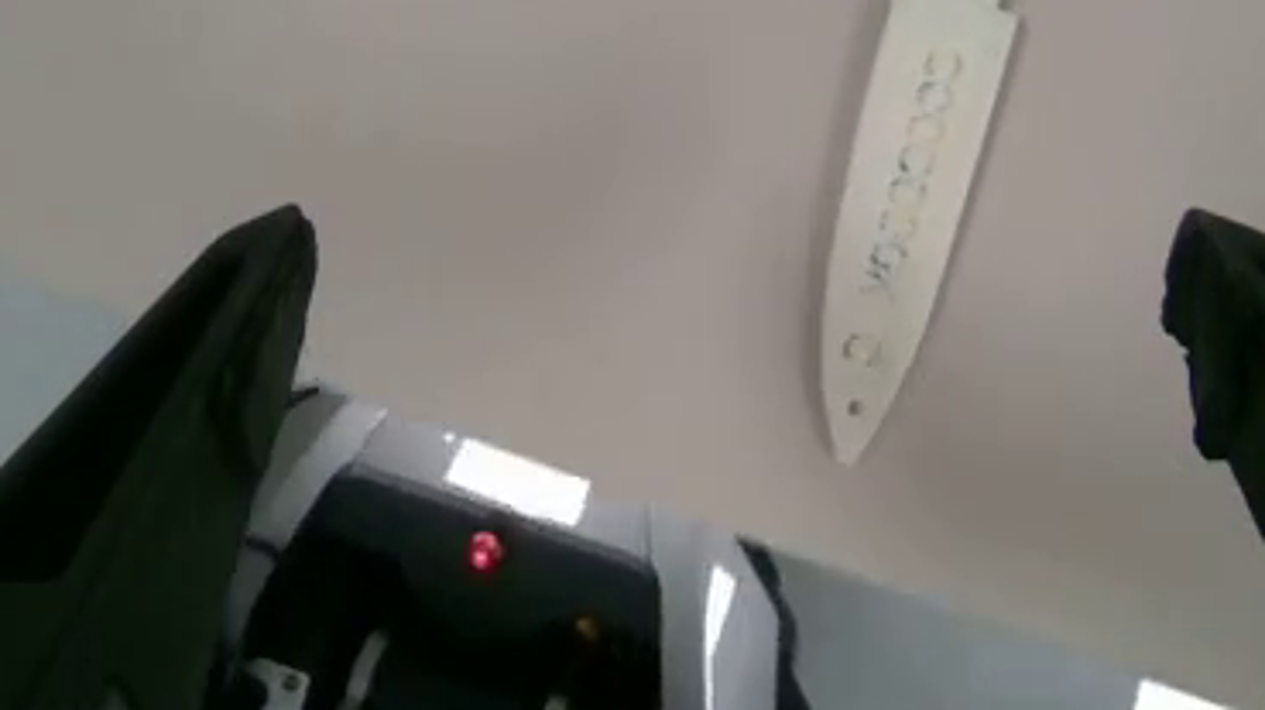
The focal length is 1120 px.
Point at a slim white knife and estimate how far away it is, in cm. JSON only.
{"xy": [944, 36], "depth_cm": 23.4}
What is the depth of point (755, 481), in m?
0.24
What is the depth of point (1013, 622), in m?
0.23
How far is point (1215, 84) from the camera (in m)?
0.23
